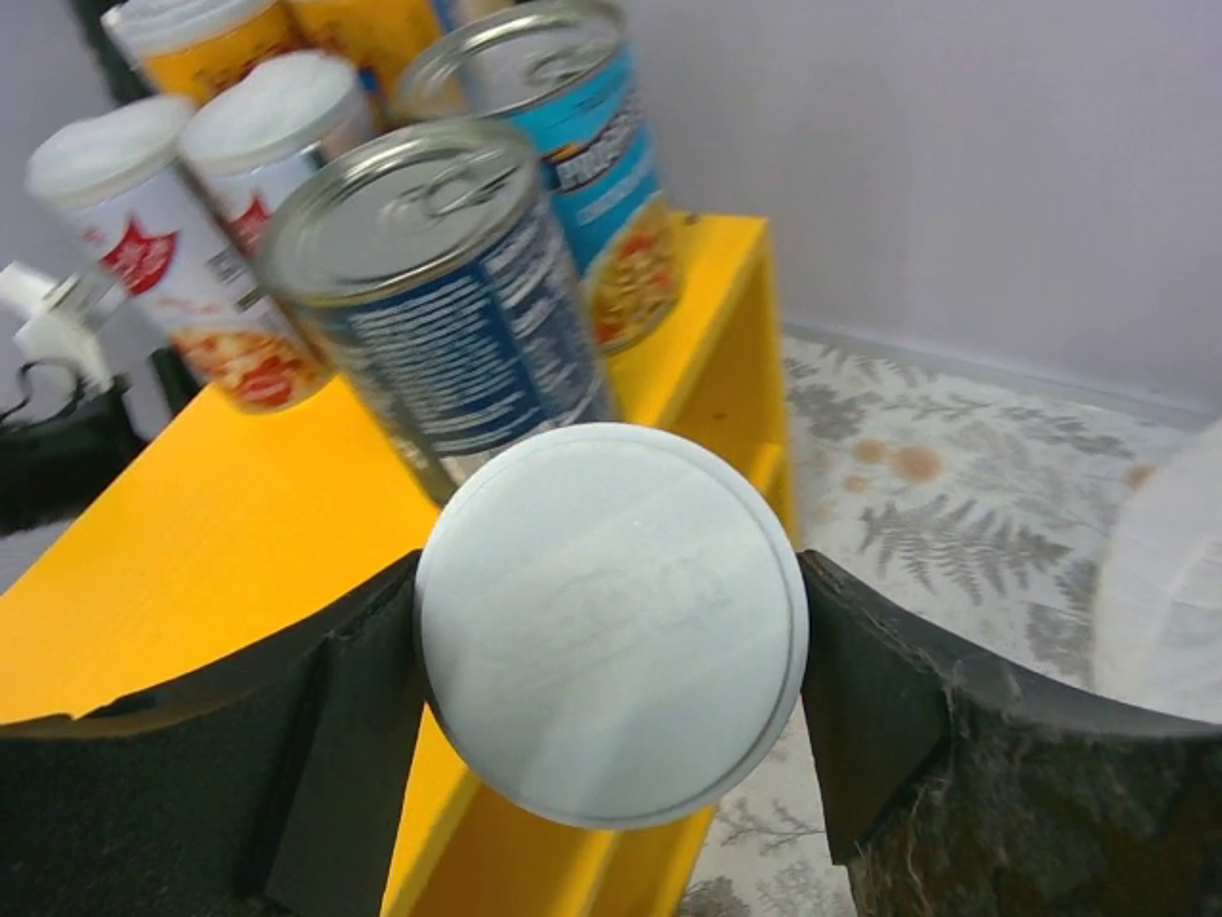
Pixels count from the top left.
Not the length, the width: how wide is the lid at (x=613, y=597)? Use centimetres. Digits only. 6.0
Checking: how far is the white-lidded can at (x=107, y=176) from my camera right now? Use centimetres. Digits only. 26.4
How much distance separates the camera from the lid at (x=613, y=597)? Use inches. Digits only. 4.5
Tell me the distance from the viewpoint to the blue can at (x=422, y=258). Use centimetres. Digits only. 19.5
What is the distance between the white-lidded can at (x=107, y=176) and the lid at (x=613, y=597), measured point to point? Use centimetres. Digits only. 26.5
